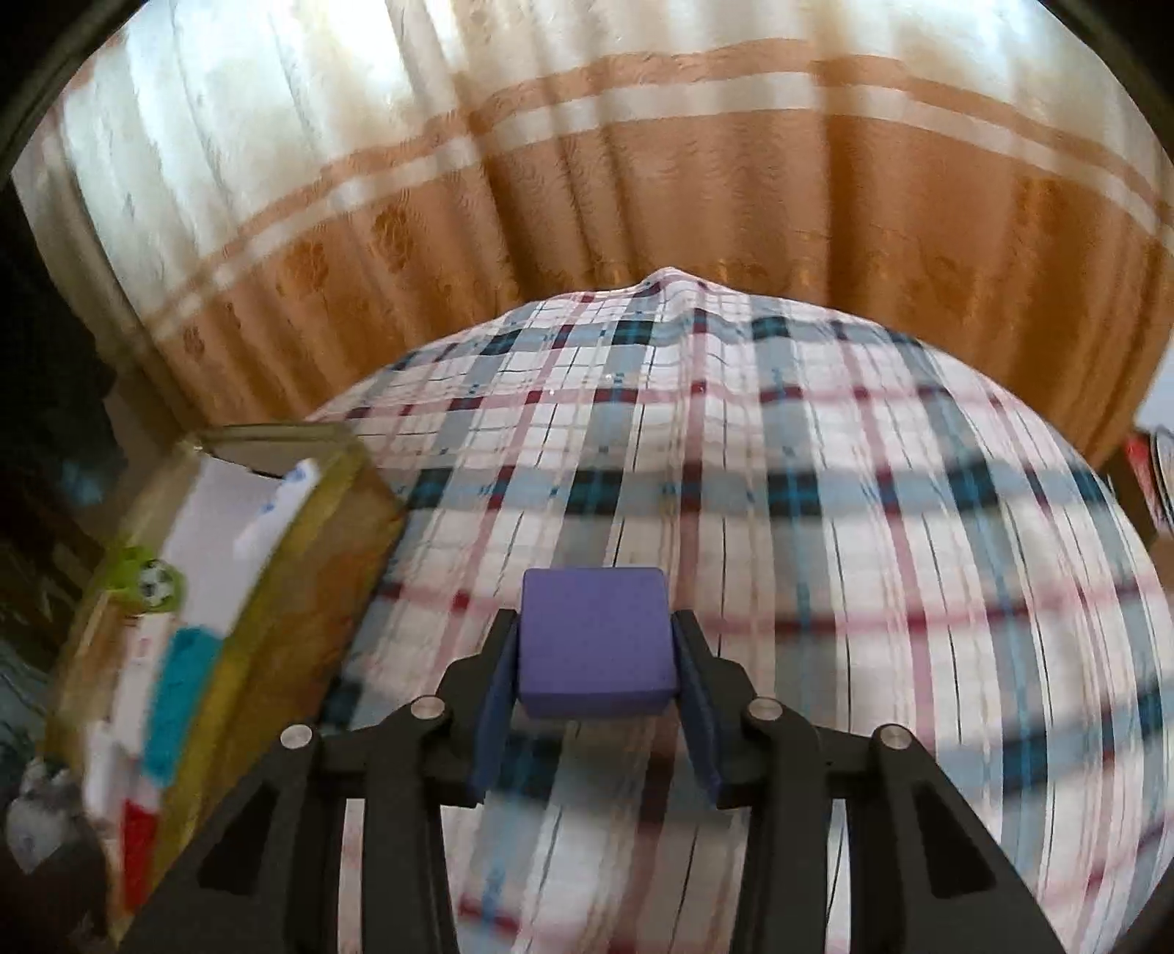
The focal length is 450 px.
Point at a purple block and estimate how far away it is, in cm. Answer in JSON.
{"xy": [596, 630], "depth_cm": 10.9}
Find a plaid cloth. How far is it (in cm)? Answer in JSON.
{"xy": [870, 528], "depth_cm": 14.4}
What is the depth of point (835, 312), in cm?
22.1
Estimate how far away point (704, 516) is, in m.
0.163
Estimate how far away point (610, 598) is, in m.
0.115
